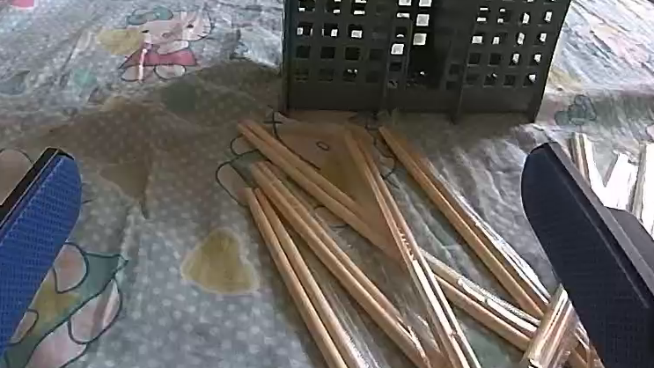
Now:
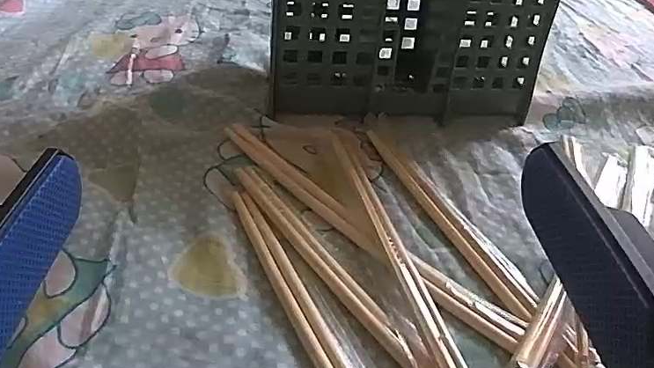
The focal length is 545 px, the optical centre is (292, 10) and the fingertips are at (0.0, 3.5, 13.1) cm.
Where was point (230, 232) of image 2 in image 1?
[242, 228]
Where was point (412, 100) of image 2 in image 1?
[424, 97]
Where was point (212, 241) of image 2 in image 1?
[225, 237]
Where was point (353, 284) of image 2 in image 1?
[366, 281]
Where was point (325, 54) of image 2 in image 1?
[337, 50]
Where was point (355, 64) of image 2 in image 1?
[367, 61]
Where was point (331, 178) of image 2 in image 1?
[344, 174]
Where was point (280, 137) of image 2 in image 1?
[292, 133]
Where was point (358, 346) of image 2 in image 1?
[371, 343]
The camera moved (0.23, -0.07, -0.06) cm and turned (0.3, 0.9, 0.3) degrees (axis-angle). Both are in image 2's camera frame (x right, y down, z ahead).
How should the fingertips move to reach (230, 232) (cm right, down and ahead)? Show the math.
Match in image 1: (242, 228)
Lens distortion: too large to triangulate
Estimated depth ≈ 22.4 cm
Right of the camera ≈ -2.7 cm
Down from the camera ≈ 9.7 cm
From the fingertips = (right, down, depth) − fingertips = (-2.7, 9.7, 22.4) − (0.0, 3.5, 13.1) = (-2.7, 6.2, 9.3) cm
Would closing now pinch that exact spot? no
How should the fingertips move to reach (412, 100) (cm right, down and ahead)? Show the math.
Match in image 1: (424, 97)
Lens distortion: small
Without the rotation = (424, 97) rotated by (-0.3, -0.9, -0.3) degrees = (416, 99)
Parallax in x = 416 − 412 = 4 px, too small to triangulate
Estimated depth ≈ 32.7 cm
Right of the camera ≈ 7.4 cm
Down from the camera ≈ 5.5 cm
From the fingertips = (right, down, depth) − fingertips = (7.4, 5.5, 32.7) − (0.0, 3.5, 13.1) = (7.4, 2.0, 19.6) cm
Would closing now pinch that exact spot? no
